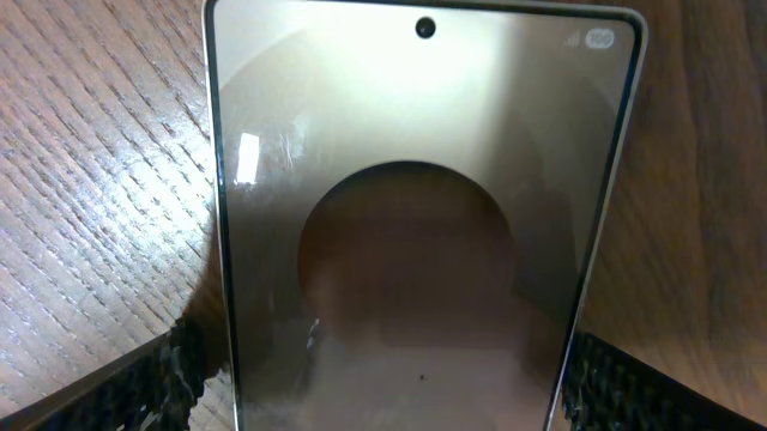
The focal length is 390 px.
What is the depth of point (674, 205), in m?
0.088
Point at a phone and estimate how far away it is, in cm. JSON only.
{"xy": [470, 91], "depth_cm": 7.4}
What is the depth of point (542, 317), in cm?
9.1
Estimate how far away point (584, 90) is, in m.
0.074
